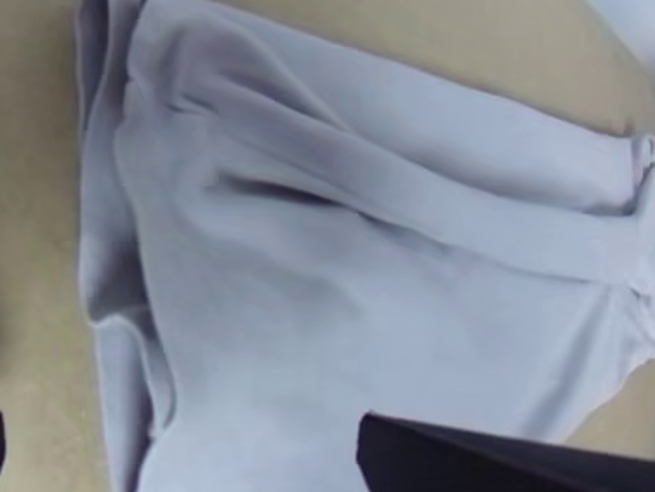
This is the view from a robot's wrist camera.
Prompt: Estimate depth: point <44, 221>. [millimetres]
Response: 131 mm

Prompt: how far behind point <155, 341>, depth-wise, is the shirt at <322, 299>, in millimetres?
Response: 31 mm

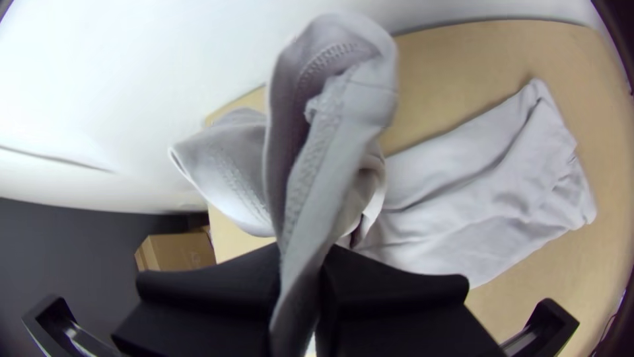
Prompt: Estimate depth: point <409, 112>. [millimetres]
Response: 275 mm

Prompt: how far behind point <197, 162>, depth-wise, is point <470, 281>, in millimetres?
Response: 101 mm

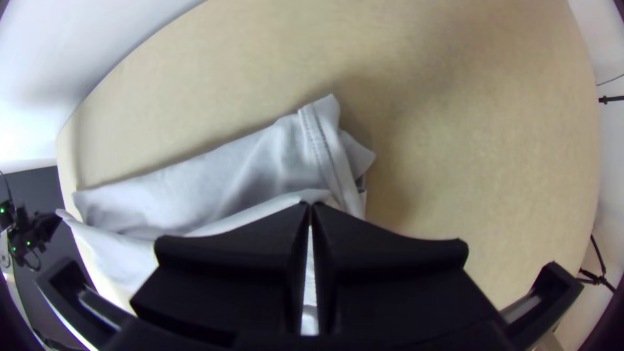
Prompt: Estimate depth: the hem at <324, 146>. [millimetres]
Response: 134 mm

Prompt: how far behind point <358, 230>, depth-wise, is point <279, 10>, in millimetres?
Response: 92 mm

